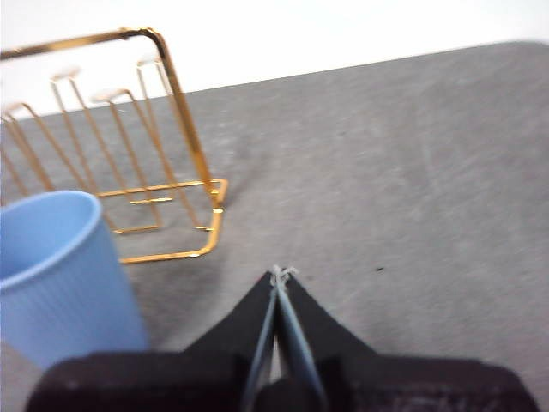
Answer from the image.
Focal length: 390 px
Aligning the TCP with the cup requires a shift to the left.
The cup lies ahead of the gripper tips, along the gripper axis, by 1.8 in.
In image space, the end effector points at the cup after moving down.
